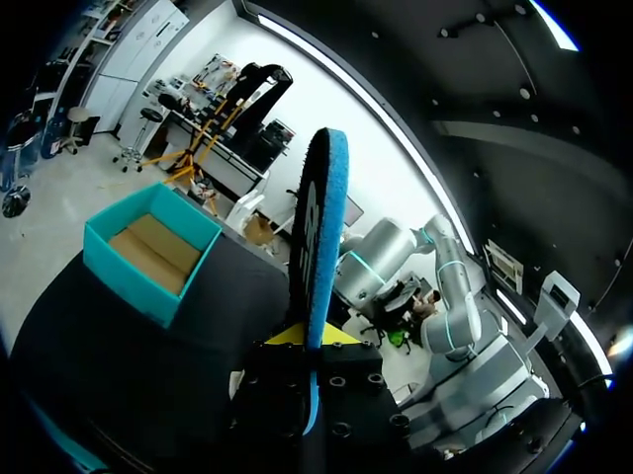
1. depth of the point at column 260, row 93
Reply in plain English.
Its depth is about 2.14 meters.
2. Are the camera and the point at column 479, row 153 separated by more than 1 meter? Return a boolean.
True
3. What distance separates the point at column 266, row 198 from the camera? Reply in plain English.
Estimated at 3.08 meters.
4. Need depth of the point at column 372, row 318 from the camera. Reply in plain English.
It's roughly 3.46 meters from the lens.
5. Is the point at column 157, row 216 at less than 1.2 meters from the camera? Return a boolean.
True
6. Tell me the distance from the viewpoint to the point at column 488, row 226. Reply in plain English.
Approximately 3.28 meters.
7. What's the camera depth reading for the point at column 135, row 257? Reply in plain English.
Close to 0.44 meters.
